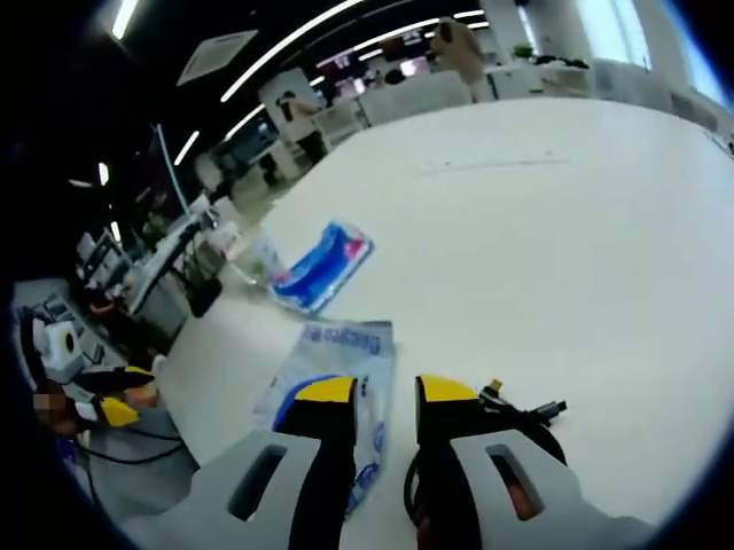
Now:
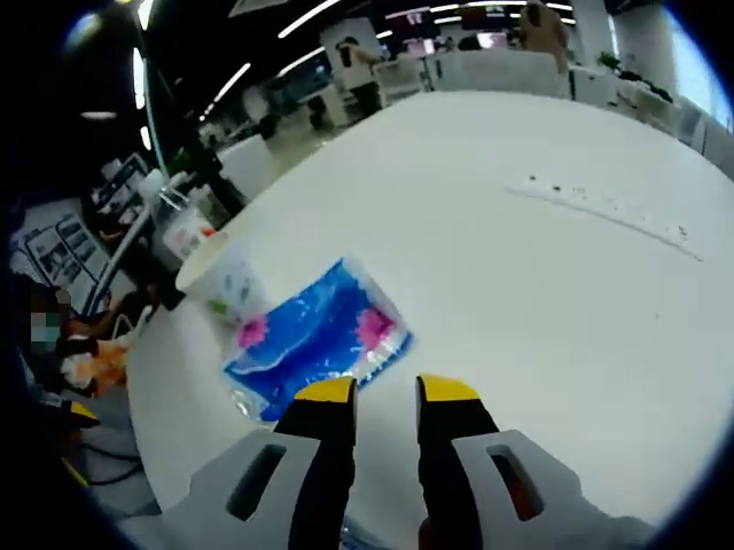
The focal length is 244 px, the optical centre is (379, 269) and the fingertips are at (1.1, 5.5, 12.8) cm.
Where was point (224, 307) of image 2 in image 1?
[262, 267]
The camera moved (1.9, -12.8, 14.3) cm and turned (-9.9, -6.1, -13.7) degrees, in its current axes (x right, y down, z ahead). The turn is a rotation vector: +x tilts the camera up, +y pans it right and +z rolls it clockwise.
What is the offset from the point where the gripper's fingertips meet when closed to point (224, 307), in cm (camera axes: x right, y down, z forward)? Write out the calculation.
Match in image 1: (262, 267)
Lens distortion: too large to triangulate
Estimated depth ≈ 18.7 cm
Right of the camera ≈ -14.1 cm
Down from the camera ≈ 3.5 cm
From the fingertips = (right, down, depth) - fingertips = (-14.1, 3.5, 18.7) - (1.1, 5.5, 12.8) = (-15.2, -2.0, 5.9) cm
Between the fingers? no
